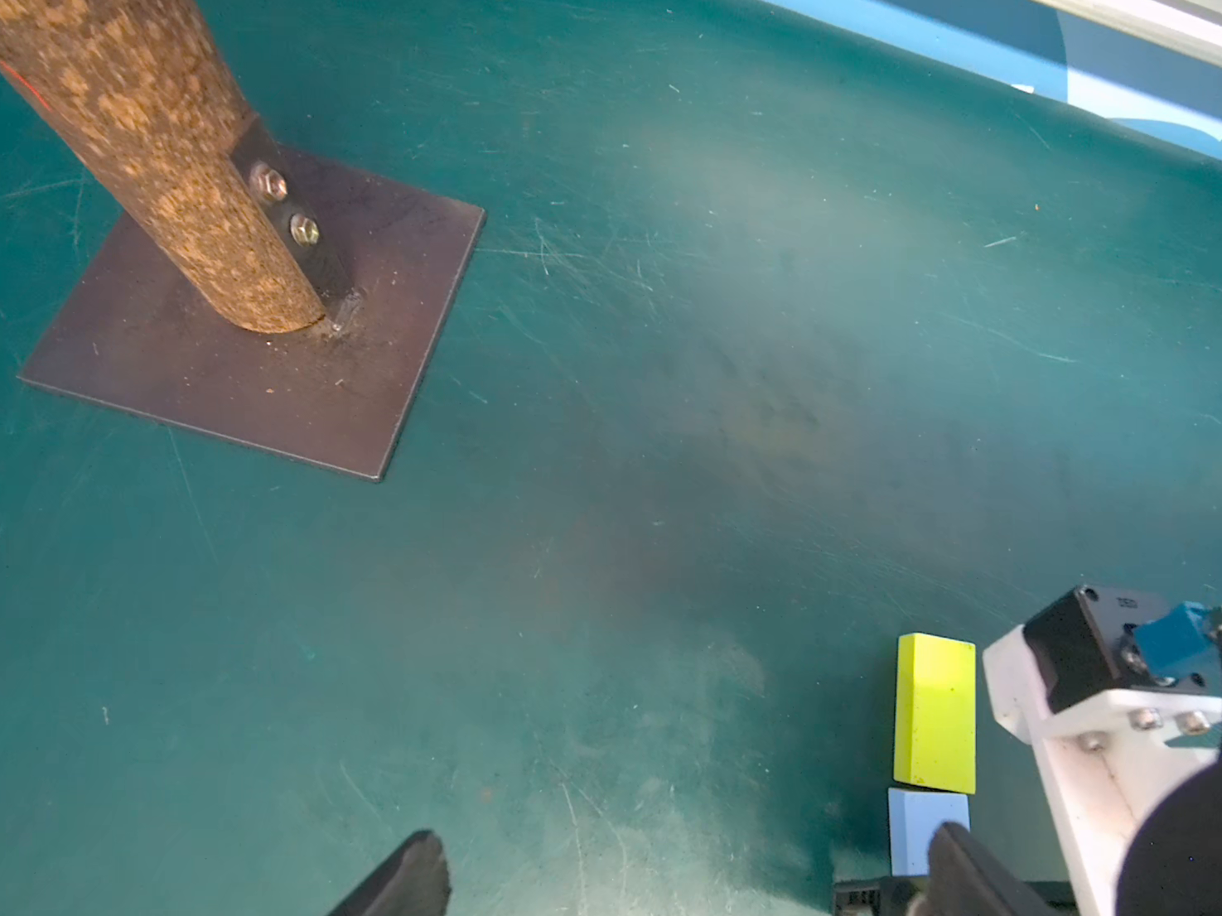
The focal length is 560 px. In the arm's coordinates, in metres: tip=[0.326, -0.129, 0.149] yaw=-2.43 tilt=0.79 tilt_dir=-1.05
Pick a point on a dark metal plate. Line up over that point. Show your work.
Dark metal plate: at (245, 344)
Going straight down, the gripper lands at: (624, 750)
Error right in the picture ~ -0.168 m
Error up in the picture ~ 0.157 m
Picture right, in the arm's axes = (cos(yaw), sin(yaw)) = (cos(-2.43), sin(-2.43)) = (-0.757, -0.653)
Picture up, in the arm's axes = (-sin(yaw), cos(yaw)) = (0.653, -0.757)
Move = error right * picture right + error up * picture up = -0.168 * (-0.757, -0.653) + 0.157 * (0.653, -0.757) = (0.230, -0.009) m
New position = tip + move = (0.326, -0.129) + (0.230, -0.009) = (0.556, -0.138) m
Length of the move = sqrt(0.230**2 + (-0.009)**2) = 0.230 m
Lined up before the move (within 0.02 m)? 0.230 >= 0.02, so no
